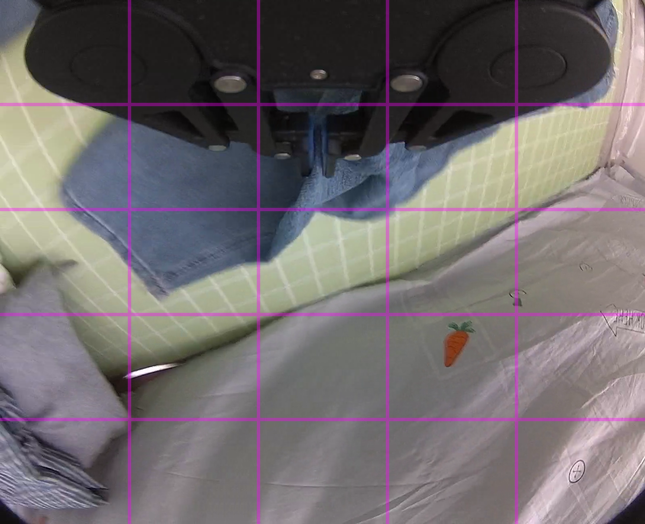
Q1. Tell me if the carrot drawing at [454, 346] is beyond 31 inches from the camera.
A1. no

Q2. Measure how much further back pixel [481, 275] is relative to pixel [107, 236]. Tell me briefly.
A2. By about 7.2 inches.

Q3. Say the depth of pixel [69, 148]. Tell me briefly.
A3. About 6.7 inches.

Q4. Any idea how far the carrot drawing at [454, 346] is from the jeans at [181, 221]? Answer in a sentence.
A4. The distance is about 13.0 inches.

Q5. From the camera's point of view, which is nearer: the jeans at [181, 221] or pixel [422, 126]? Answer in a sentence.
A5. The closer one is pixel [422, 126].

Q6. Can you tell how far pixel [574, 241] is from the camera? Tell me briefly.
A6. Around 16.6 inches.

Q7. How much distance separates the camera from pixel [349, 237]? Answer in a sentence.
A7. Pixel [349, 237] sits about 13.3 inches away.

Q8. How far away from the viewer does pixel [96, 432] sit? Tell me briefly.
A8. Close to 9.6 inches.

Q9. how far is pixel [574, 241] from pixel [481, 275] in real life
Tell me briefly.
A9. Roughly 9.8 inches.

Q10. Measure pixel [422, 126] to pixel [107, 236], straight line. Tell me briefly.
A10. Around 10.6 inches.

